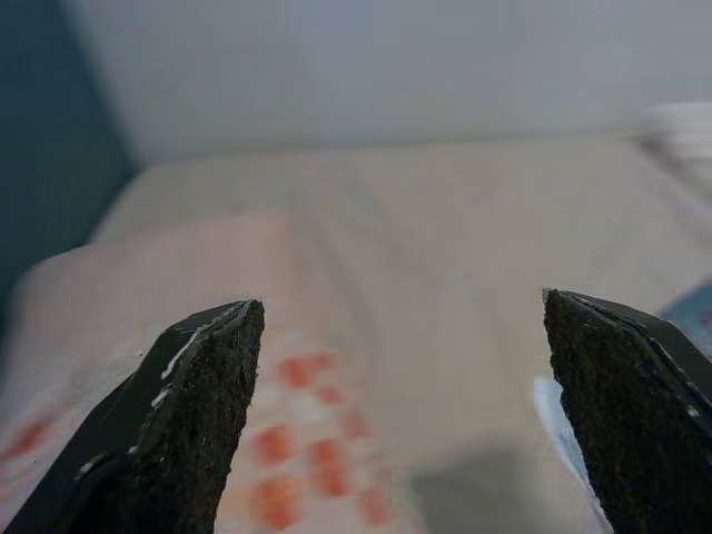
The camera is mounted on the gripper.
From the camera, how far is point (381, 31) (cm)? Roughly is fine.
Approx. 84 cm.
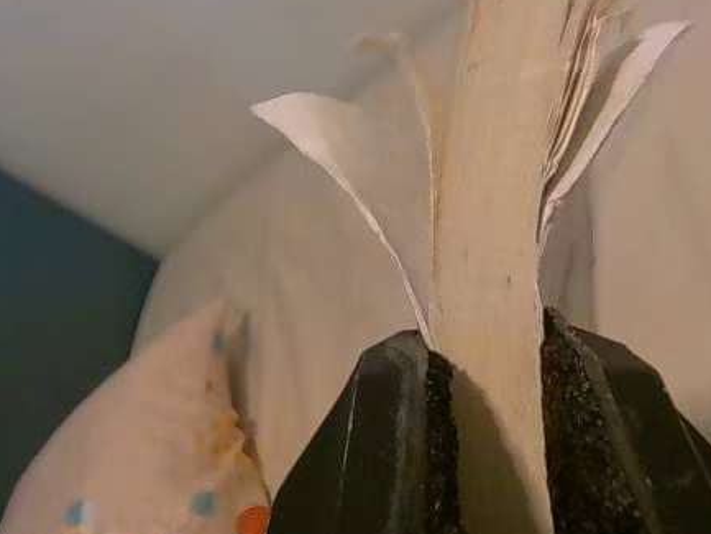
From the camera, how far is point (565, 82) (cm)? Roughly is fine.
Approx. 11 cm.
